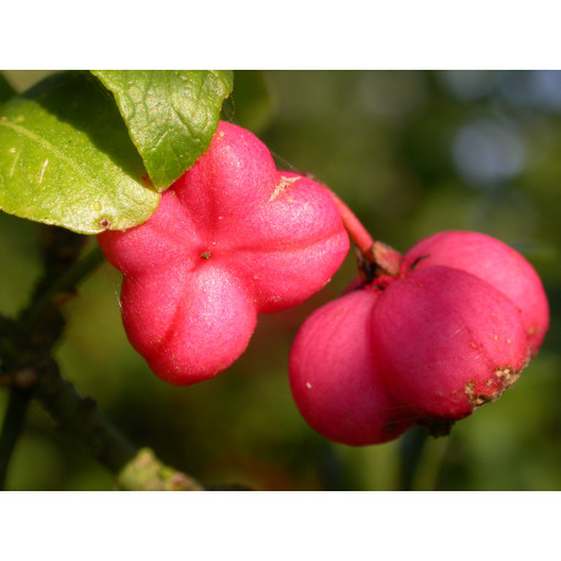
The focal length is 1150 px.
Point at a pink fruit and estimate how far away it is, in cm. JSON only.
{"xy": [223, 257], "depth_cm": 5.8}
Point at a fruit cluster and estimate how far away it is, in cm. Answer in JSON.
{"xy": [352, 339], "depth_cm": 6.0}
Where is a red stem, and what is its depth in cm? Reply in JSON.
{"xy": [368, 244], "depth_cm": 6.4}
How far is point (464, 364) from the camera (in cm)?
5.7
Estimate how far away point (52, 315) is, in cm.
6.7
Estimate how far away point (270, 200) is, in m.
0.06
